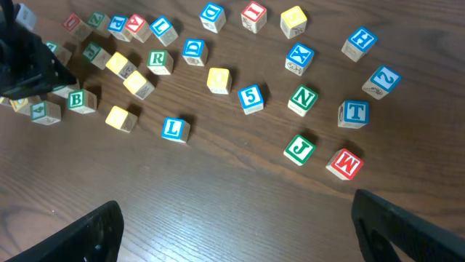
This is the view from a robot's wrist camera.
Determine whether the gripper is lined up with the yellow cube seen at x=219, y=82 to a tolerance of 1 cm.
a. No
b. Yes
a. No
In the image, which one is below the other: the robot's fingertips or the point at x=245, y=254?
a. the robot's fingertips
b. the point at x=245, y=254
b. the point at x=245, y=254
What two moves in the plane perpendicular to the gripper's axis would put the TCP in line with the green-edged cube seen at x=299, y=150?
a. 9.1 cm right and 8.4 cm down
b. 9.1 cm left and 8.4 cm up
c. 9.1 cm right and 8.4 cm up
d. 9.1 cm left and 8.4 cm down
a. 9.1 cm right and 8.4 cm down
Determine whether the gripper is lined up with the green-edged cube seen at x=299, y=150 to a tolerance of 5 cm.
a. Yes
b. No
b. No
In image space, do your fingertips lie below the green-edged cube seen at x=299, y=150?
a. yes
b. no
a. yes
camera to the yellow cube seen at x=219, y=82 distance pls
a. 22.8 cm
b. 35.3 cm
b. 35.3 cm
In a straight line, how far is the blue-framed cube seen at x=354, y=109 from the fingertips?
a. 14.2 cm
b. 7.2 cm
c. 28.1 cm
c. 28.1 cm
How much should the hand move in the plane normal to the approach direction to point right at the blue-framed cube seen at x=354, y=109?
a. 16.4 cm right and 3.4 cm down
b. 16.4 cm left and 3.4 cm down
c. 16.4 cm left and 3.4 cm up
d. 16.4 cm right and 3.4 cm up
a. 16.4 cm right and 3.4 cm down
